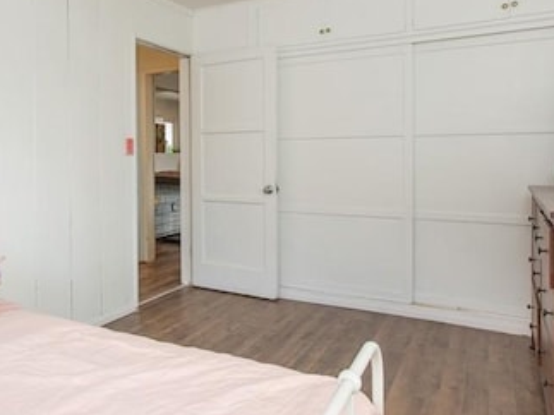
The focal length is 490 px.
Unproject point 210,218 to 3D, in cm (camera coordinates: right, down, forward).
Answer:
(-62, 9, 437)

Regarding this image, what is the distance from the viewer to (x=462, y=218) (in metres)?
3.78

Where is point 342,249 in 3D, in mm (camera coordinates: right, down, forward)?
(485, 321, 4110)

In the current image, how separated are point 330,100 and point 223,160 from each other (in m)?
1.03

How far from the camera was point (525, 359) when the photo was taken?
10.7 feet

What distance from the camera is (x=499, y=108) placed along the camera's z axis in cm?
361

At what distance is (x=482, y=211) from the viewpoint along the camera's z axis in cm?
372

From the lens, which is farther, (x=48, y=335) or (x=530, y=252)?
(x=530, y=252)

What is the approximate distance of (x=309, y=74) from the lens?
4045 millimetres

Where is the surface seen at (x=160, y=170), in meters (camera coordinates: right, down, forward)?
(-1.74, -0.55, 6.97)

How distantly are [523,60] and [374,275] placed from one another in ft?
5.96

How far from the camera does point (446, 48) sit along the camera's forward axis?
12.1 feet

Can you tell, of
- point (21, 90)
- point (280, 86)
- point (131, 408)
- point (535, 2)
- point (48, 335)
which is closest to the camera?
point (131, 408)

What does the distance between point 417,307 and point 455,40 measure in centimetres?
195

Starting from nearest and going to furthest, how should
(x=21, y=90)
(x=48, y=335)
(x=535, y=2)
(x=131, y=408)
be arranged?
(x=131, y=408), (x=48, y=335), (x=21, y=90), (x=535, y=2)

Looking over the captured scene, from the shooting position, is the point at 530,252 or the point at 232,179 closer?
the point at 530,252

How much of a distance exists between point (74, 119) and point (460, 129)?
2.70 meters

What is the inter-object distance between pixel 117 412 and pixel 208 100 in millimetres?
3343

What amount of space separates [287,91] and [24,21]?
221cm

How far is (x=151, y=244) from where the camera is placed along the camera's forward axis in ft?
17.8

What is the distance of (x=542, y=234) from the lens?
2643mm

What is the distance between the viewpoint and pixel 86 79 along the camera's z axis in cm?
308
